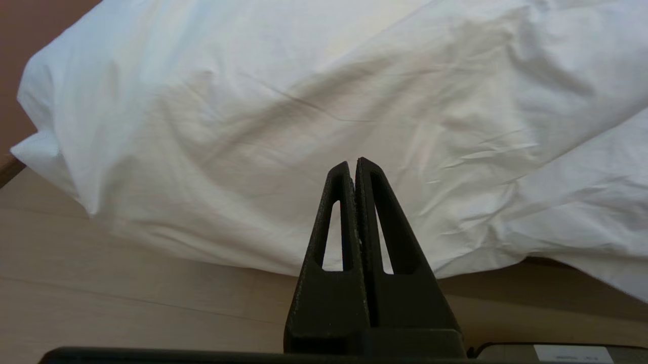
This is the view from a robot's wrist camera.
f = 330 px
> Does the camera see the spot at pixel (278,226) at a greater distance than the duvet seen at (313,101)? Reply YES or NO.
YES
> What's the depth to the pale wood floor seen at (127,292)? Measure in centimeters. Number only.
79.6
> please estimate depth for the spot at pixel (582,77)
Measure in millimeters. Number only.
306
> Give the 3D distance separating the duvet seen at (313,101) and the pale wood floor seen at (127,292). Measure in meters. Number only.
0.740
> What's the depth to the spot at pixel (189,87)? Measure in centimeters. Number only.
36.7
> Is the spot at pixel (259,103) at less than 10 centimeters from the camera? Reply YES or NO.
NO
